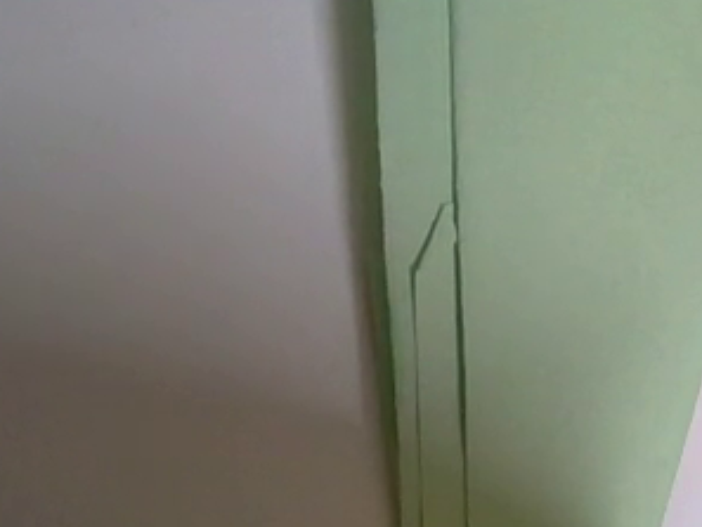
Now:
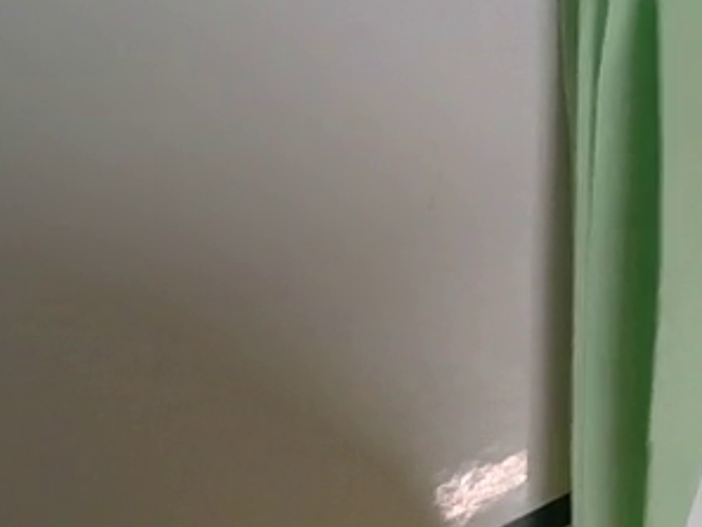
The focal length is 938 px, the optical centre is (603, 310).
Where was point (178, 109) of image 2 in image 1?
out of view
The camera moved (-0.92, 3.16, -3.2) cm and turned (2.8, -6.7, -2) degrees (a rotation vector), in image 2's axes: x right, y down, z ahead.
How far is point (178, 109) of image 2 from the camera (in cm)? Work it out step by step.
In image 1: out of view, so can't triangulate
Estimated depth ≈ 7.9 cm
